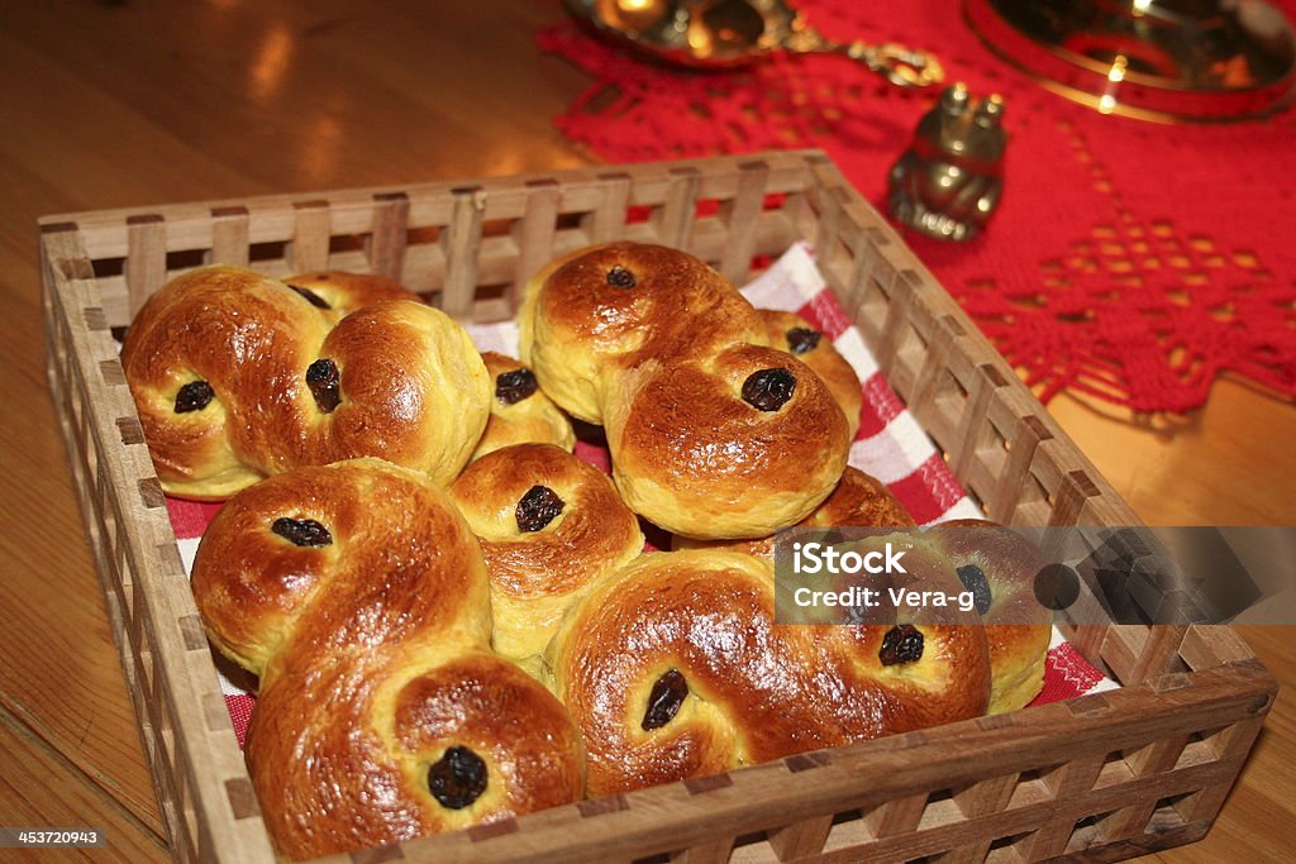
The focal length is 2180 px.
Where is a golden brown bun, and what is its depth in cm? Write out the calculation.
Pixel: (739, 673)
Edge pixels: (552, 669), (987, 673)
Apparent span = √((987 - 552)² + (673 - 669)²) = 435 px
Actual span ≈ 11.0 cm
Distance from the camera = focal length · actual span / apparent span = 2180 · 11.0 / 435 = 55.1 cm
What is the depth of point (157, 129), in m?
0.807
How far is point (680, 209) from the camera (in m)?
0.729
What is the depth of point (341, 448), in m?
0.588
